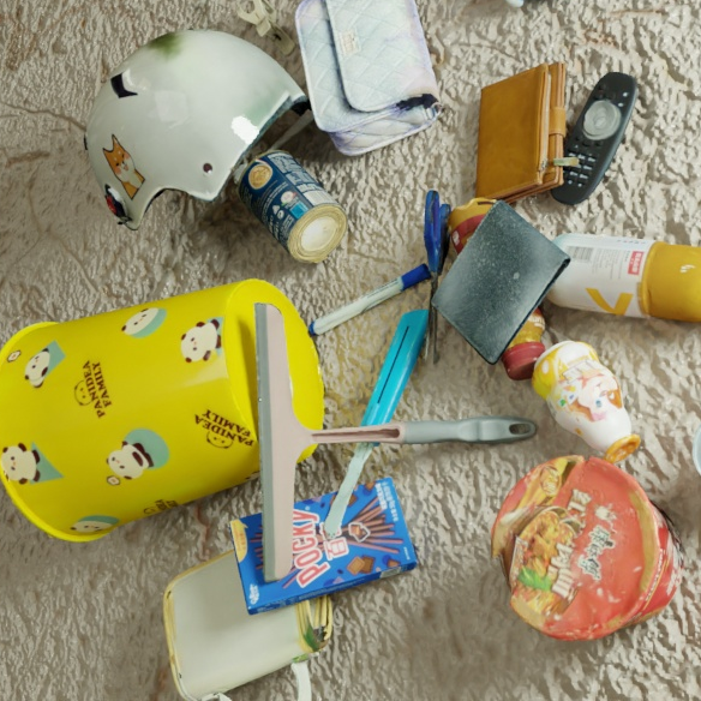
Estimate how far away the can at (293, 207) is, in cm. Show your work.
Opposite edges: (249, 162), (334, 249)
True size ~ 13.0 cm
Apparent size = sqrt((334 - 249)**2 + (249 - 162)**2) = 122 px
Focal length ~ 1100 px
Depth = focal length * true size / apparent size = 1100 * 13.0 / 122 = 117.2 cm
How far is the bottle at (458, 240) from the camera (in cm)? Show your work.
Opposite edges: (456, 207), (529, 379)
True size ~ 17.4 cm
Apparent size = sqrt((529 - 456)**2 + (379 - 207)**2) = 187 px
Depth = focal length * true size / apparent size = 1100 * 17.4 / 187 = 102.4 cm
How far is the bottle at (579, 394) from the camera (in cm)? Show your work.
Opposite edges: (550, 348), (627, 457)
True size ~ 11.5 cm
Apparent size = sqrt((627 - 550)**2 + (457 - 348)**2) = 133 px
Depth = focal length * true size / apparent size = 1100 * 11.5 / 133 = 95.1 cm
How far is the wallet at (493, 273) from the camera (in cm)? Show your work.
Opposite edges: (535, 228), (457, 332)
True size ~ 11.6 cm
Apparent size = sqrt((535 - 457)**2 + (332 - 228)**2) = 130 px
Depth = focal length * true size / apparent size = 1100 * 11.6 / 130 = 98.2 cm
